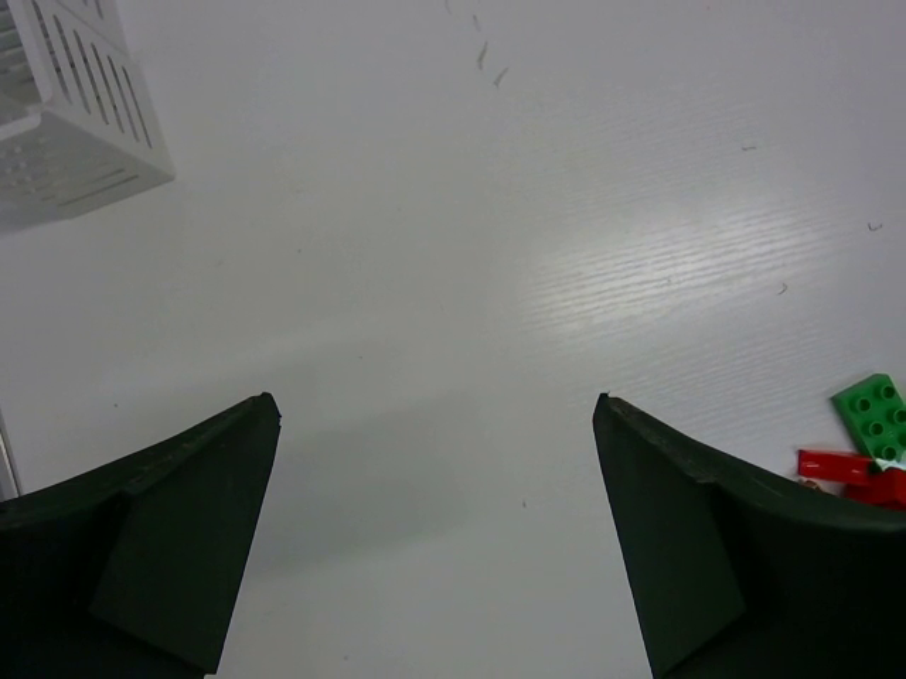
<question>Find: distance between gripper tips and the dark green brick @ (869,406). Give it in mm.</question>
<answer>301 mm.</answer>
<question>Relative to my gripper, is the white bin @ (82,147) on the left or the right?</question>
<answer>Left.</answer>
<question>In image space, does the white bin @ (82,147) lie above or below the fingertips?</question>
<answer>Above.</answer>
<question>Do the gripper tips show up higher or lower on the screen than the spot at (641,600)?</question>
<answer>Higher.</answer>
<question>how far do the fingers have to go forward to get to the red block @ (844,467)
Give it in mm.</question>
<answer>66 mm.</answer>
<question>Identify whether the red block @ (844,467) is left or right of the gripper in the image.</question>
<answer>Right.</answer>
